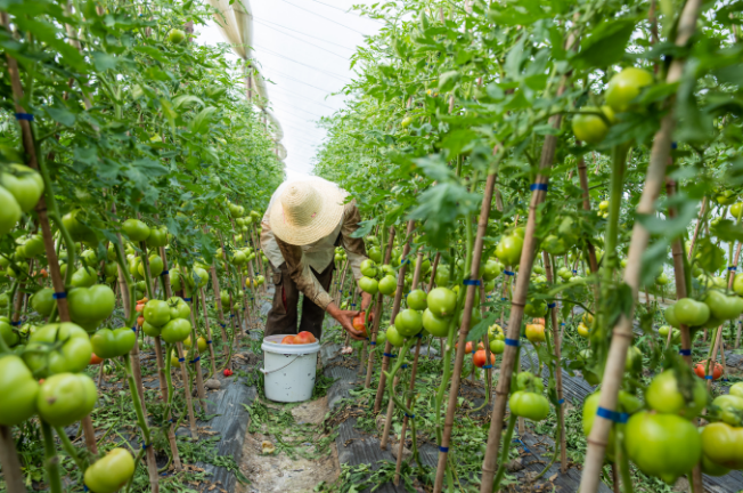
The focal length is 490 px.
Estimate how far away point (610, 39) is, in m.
0.859
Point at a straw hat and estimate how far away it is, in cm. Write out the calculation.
Position in the image: (307, 211)
Edge pixels: (271, 229), (344, 192)
Size in the image = sqrt((344 - 271)^2 + (229 - 192)^2) = 82 px
True size ≈ 39.8 cm
Distance = focal length * true size / size in the image = 490 * 39.8 / 82 = 237.8 cm
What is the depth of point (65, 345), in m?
0.924
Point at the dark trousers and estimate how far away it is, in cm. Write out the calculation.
Position in the image: (292, 301)
Edge pixels: (283, 333), (311, 268)
Size in the image = sqrt((311 - 283)^2 + (333 - 268)^2) = 71 px
True size ≈ 42.3 cm
Distance = focal length * true size / size in the image = 490 * 42.3 / 71 = 291.9 cm
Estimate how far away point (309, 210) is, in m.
2.343
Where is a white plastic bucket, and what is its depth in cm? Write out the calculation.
Position in the image: (288, 369)
Edge pixels: (282, 334), (295, 401)
Size in the image = sqrt((295 - 282)^2 + (401 - 334)^2) = 68 px
True size ≈ 33.9 cm
Distance = focal length * true size / size in the image = 490 * 33.9 / 68 = 244.3 cm
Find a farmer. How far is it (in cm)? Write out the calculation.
Position in the image: (309, 253)
Edge pixels: (308, 331), (311, 177)
Size in the image = sqrt((311 - 308)^2 + (331 - 177)^2) = 154 px
True size ≈ 80.1 cm
Distance = focal length * true size / size in the image = 490 * 80.1 / 154 = 254.9 cm
